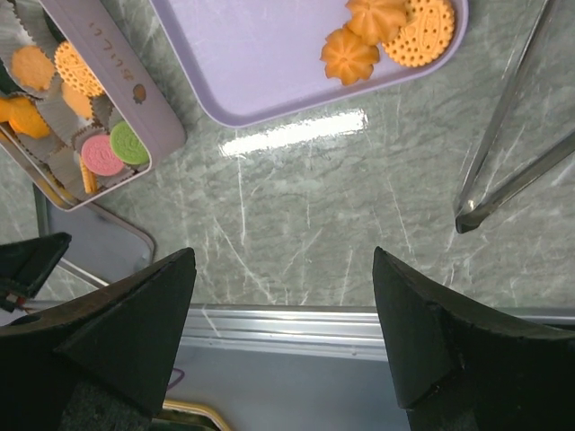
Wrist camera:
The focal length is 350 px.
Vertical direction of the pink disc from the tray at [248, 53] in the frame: down
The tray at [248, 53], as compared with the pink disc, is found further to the right in the image.
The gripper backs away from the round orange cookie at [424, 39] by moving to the left.
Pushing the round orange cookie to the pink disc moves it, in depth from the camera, farther
